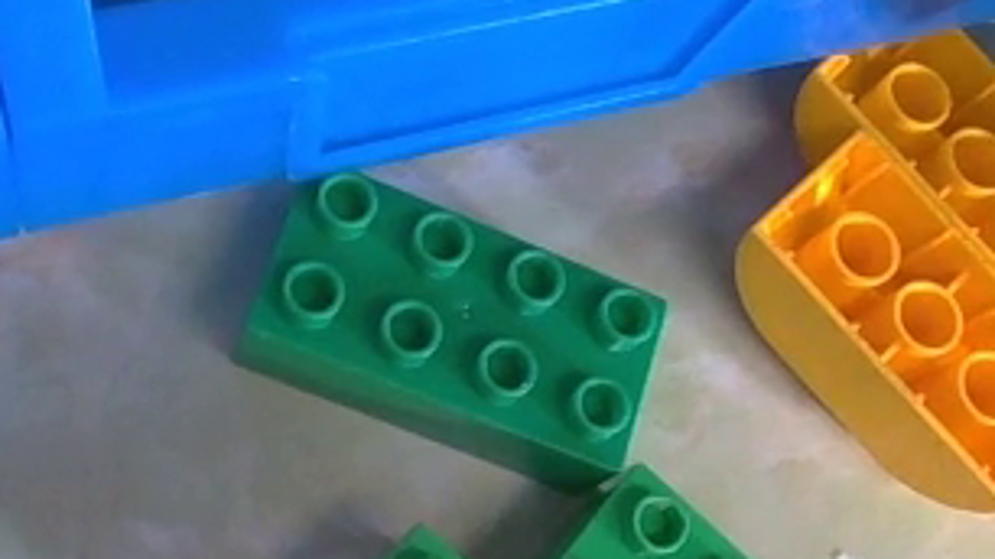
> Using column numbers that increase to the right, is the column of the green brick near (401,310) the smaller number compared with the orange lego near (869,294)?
yes
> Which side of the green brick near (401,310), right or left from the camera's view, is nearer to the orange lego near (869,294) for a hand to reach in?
right
